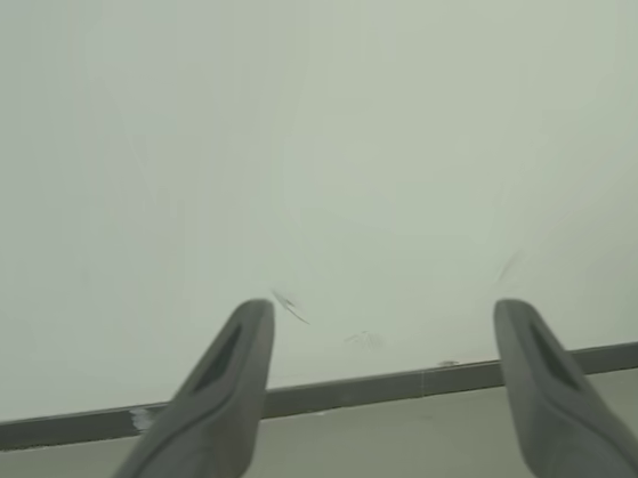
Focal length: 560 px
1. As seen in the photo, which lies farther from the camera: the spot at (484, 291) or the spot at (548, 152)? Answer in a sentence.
Comparing the spot at (548, 152) and the spot at (484, 291), the more distant object is the spot at (484, 291).
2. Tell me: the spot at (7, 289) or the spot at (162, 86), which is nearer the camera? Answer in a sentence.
The spot at (7, 289) and the spot at (162, 86) differ in depth, and the closer of them is the spot at (162, 86).
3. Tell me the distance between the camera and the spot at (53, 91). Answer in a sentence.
Relative to the camera, the spot at (53, 91) sits at a depth of 49.8 centimeters.
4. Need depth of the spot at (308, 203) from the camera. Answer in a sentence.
The camera sees the spot at (308, 203) at a depth of 56.2 centimeters.
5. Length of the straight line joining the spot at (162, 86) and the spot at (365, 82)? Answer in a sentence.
The distance from the spot at (162, 86) to the spot at (365, 82) is 17.6 centimeters.
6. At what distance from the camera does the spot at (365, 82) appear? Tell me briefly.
The depth at the spot at (365, 82) is 49.9 centimeters.
